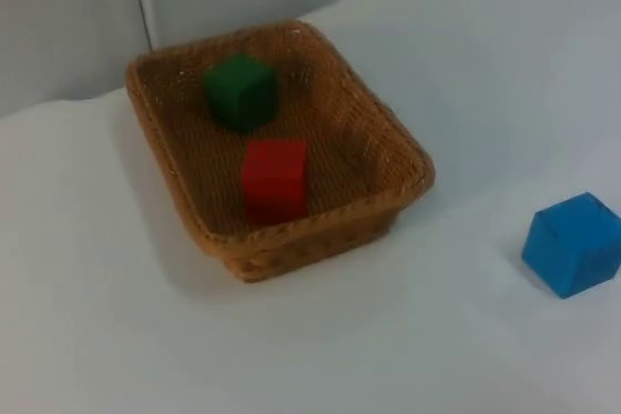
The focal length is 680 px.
Operator: Can I get the width of the green cube at x=240, y=91? (Unit: centimetres) Number only.
Robot: 7.2
Operator: I'd like the distance from the camera to the blue cube at x=574, y=243. (Unit: centimetres) Number only.
Robot: 48.0
Operator: Based on this photo, what's the distance between the basket at x=399, y=144 and the blue cube at x=574, y=243? (Unit: centimetres) Number only.
Robot: 15.1
